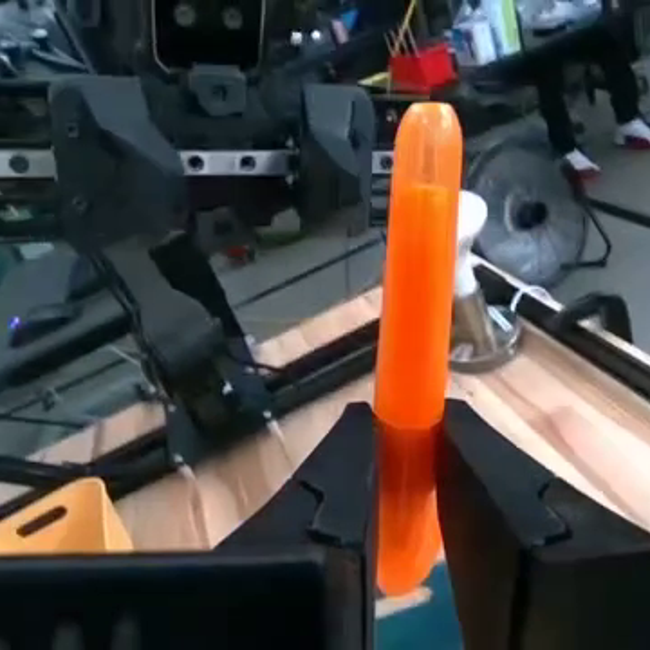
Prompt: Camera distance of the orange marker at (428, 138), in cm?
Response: 8.8 centimetres

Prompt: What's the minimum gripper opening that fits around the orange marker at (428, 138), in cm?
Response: 1.1 centimetres

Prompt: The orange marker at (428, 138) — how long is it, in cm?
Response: 8.2 centimetres

